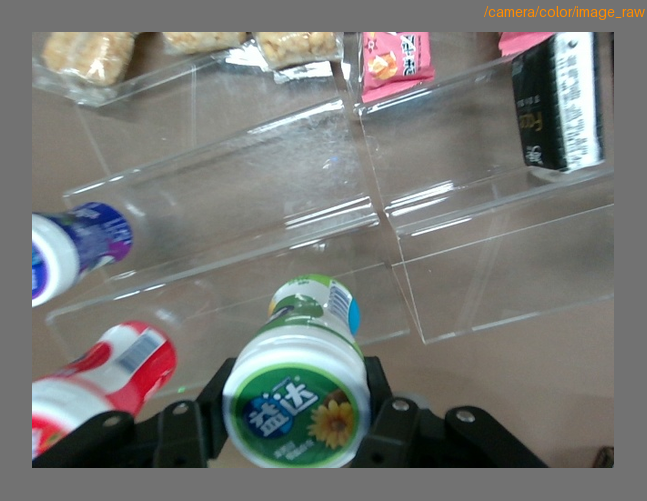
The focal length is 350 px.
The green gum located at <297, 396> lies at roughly five inches from the camera.
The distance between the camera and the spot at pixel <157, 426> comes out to four inches.
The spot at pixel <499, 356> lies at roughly fifteen inches from the camera.
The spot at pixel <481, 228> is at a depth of fourteen inches.
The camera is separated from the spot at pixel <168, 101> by thirteen inches.
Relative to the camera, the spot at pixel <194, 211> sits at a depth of fourteen inches.
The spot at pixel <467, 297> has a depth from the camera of fifteen inches.
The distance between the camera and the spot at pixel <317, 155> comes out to thirteen inches.
